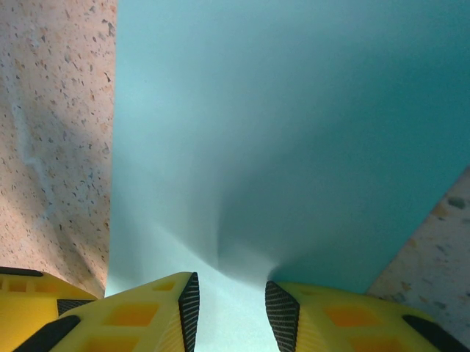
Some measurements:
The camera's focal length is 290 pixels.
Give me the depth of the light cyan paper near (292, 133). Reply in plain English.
The light cyan paper has a depth from the camera of 6.8 cm.

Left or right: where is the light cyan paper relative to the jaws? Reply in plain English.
To center on the light cyan paper, the arm must translate right.

